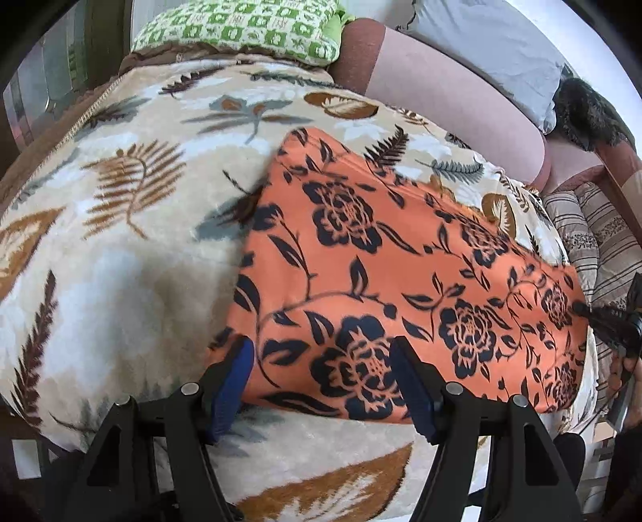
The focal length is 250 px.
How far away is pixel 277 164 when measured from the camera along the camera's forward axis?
20.5 cm

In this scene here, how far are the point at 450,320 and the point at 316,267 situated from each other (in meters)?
0.121

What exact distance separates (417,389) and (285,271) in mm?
108

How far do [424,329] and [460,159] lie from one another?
17.47 inches

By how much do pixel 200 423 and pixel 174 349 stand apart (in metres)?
0.092

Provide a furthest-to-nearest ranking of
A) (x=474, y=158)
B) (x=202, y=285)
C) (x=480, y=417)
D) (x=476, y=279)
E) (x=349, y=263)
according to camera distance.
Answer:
(x=474, y=158) > (x=476, y=279) > (x=349, y=263) > (x=202, y=285) > (x=480, y=417)

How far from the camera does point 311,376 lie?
0.138 meters

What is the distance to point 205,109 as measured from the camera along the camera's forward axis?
0.272 metres

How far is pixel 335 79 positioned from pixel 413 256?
53.3cm

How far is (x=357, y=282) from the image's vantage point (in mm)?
177

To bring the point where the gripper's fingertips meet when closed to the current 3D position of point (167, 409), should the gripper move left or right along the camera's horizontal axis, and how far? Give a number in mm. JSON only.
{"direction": "left", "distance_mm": 49}

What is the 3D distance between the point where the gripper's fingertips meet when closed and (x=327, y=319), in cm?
2.8

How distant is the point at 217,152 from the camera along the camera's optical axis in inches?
9.03

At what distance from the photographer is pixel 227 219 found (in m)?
0.192

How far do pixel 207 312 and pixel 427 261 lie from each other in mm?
188

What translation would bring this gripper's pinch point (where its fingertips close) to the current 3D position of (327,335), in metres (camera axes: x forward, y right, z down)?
(0.021, 0.005, 0.003)

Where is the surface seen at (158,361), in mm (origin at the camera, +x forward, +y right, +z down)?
(126, -103, 54)

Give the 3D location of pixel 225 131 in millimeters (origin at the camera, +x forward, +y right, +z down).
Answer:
(250, -117, -178)

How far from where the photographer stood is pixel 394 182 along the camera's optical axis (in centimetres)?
25.5

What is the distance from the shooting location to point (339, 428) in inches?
5.78

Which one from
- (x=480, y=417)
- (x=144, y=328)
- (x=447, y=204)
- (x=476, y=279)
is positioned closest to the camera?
(x=480, y=417)

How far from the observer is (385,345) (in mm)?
161

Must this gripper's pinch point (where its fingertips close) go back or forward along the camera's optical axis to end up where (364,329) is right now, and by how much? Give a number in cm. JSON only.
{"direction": "forward", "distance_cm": 3.1}

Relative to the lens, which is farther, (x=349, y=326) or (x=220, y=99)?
(x=220, y=99)

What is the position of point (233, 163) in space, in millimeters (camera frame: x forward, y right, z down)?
(227, -91, -117)

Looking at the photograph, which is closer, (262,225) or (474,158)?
(262,225)

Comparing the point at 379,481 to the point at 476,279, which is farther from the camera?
the point at 476,279
